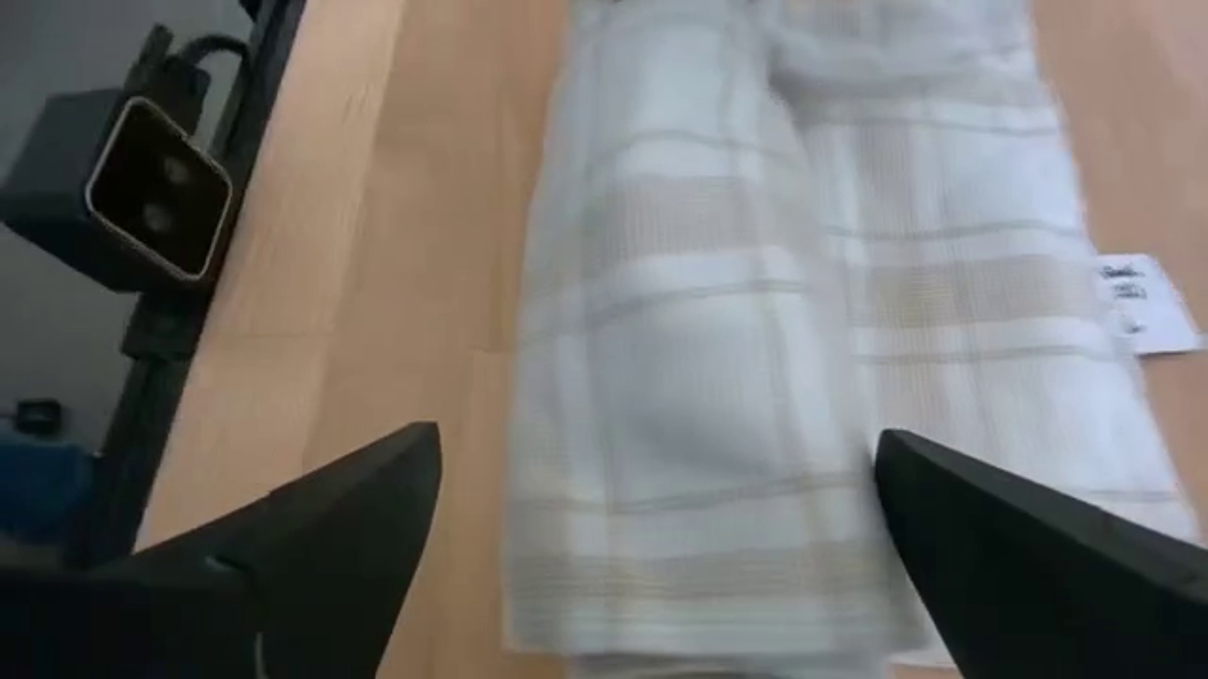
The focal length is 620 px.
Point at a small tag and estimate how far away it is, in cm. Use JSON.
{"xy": [1142, 302], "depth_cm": 18.7}
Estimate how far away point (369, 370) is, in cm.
19.3
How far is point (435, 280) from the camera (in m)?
0.205
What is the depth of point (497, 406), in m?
0.185
